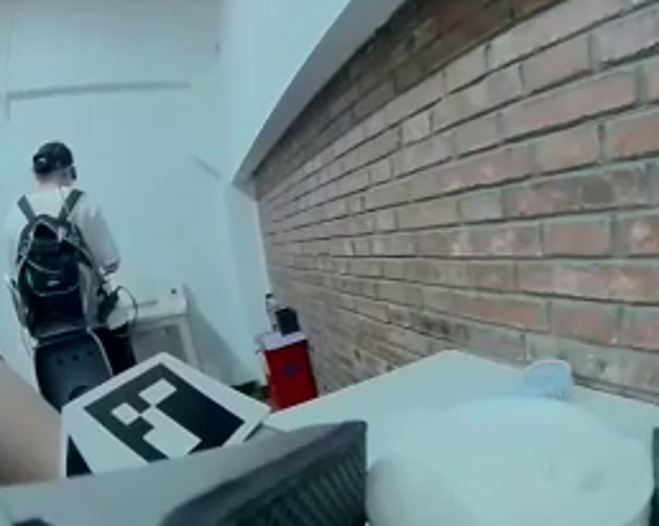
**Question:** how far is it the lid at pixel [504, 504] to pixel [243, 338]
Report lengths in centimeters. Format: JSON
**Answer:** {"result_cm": 266.9}

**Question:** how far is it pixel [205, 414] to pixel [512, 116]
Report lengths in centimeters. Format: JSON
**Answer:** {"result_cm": 51.2}

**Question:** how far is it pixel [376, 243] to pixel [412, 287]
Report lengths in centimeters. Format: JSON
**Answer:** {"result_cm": 18.6}

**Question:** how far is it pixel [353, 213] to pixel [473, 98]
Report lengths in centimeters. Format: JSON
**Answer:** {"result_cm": 58.6}

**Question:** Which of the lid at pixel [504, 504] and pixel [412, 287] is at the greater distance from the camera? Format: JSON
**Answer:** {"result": "pixel [412, 287]"}

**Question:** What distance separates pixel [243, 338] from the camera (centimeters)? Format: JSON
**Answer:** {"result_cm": 264.0}

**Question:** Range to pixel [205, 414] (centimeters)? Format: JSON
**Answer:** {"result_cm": 18.1}

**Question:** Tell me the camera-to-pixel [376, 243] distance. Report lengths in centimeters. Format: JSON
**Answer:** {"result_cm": 99.2}

